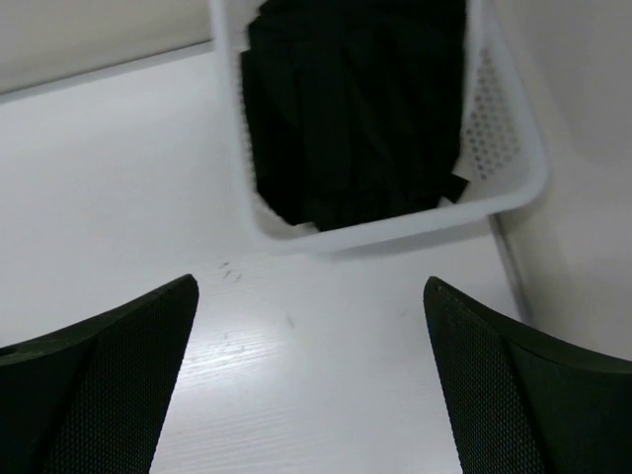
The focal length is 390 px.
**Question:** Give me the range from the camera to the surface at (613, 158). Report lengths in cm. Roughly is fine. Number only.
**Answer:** 26

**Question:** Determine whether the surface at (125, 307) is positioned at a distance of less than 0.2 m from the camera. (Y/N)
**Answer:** Y

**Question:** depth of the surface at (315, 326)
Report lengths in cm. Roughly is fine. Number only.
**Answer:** 41

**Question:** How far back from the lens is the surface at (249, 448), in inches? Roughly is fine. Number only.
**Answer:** 15

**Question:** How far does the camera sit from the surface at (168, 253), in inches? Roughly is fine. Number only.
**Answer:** 18

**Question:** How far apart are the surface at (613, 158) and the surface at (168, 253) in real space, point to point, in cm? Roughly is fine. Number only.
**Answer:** 43

